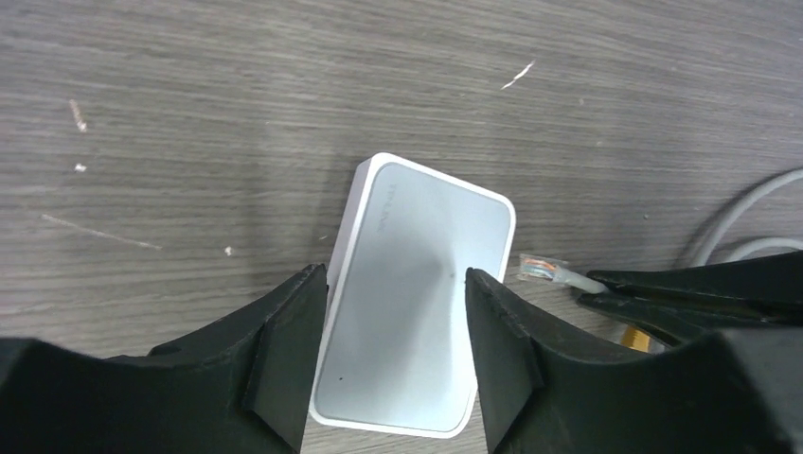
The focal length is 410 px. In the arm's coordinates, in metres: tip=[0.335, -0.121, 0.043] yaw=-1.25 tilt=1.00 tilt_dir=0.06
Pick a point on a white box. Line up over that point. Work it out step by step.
White box: at (427, 226)
Where the gripper would land: (388, 277)
Offset right in the picture ≈ 0.016 m
Offset up in the picture ≈ 0.020 m
Picture right, in the arm's axes = (cos(yaw), sin(yaw)) = (cos(-1.25), sin(-1.25)) = (0.315, -0.949)
Picture up, in the arm's axes = (-sin(yaw), cos(yaw)) = (0.949, 0.315)
Move = offset right × picture right + offset up × picture up = 0.016 × (0.315, -0.949) + 0.020 × (0.949, 0.315) = (0.024, -0.009) m
Target = tip + move = (0.335, -0.121) + (0.024, -0.009) = (0.359, -0.130) m
Length of the move = √(0.024² + (-0.009)²) = 0.026 m
Lined up before the move (within 0.02 m)? 0.026 ≥ 0.02, so no
